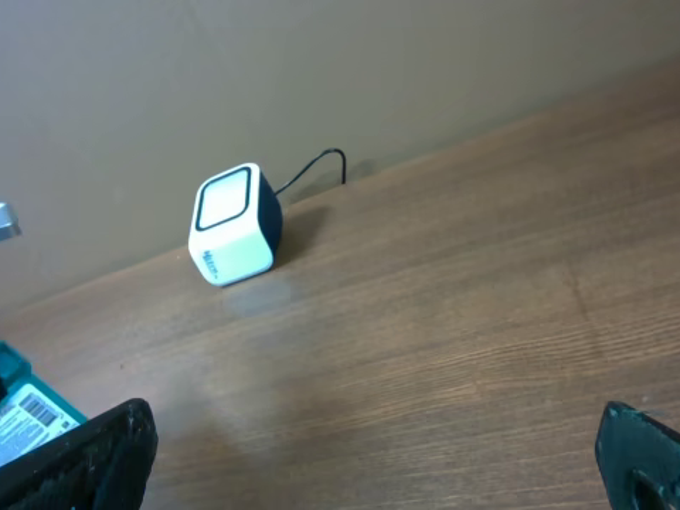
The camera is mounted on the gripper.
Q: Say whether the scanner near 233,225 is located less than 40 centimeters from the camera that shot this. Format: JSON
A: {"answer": false}
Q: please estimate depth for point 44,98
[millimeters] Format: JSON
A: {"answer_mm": 627}
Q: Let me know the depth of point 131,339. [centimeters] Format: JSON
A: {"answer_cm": 53.9}
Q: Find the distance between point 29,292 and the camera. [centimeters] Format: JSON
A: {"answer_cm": 81.1}
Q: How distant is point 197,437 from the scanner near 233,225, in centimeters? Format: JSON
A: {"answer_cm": 22.7}
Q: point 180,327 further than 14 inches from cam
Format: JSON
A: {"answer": true}
